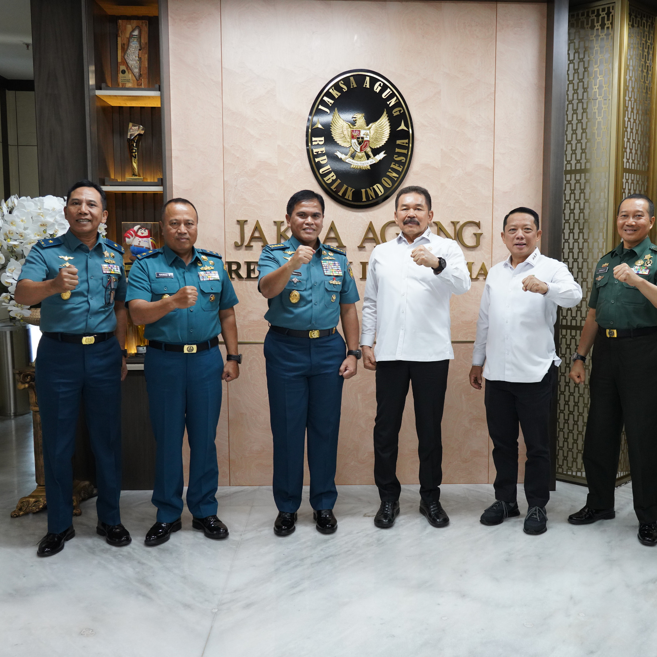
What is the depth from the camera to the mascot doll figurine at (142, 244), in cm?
392.0
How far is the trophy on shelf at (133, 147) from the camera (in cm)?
394.5
